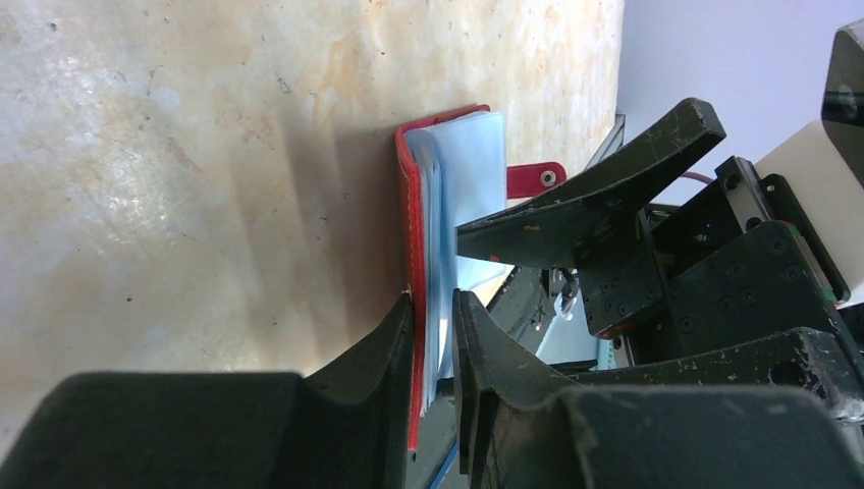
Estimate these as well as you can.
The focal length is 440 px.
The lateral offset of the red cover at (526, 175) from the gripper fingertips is 5.2 cm to the right.
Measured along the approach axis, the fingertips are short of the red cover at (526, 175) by 12.1 cm.
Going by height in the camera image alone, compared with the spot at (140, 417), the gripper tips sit higher.
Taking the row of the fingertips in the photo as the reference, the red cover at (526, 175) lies above it.
